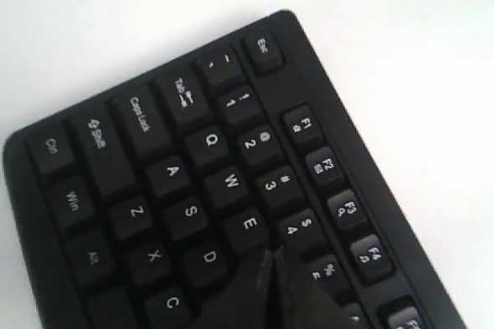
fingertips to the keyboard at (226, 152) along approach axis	0.056 m
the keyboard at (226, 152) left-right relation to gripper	left
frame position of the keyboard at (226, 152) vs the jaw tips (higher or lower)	higher
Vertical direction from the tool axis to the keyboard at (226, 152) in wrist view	up
